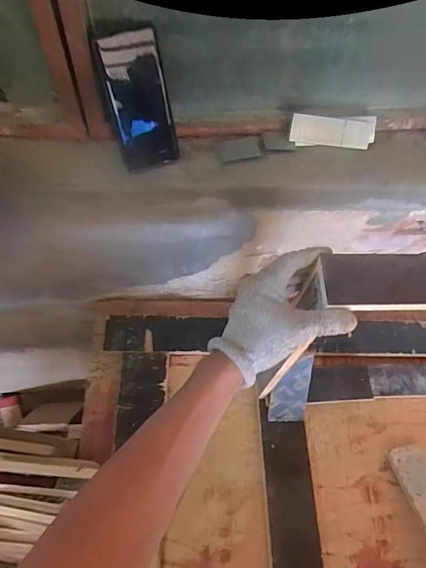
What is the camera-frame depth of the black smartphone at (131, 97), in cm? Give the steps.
Edge pixels: (123, 30), (151, 167)
Physical span across the view ≈ 17.3 cm
Apparent span = √((151 - 123)² + (167 - 30)²) = 140 px
Focal length ≈ 430 px
Depth = focal length · physical span / apparent span = 430 · 17.3 / 140 = 53.1 cm
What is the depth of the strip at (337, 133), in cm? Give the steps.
Edge pixels: (290, 129), (375, 133)
Physical span across the view ≈ 12.0 cm
Apparent span = √((375 - 290)² + (133 - 129)²) = 85 px
Depth = focal length · physical span / apparent span = 430 · 12.0 / 85 = 60.7 cm
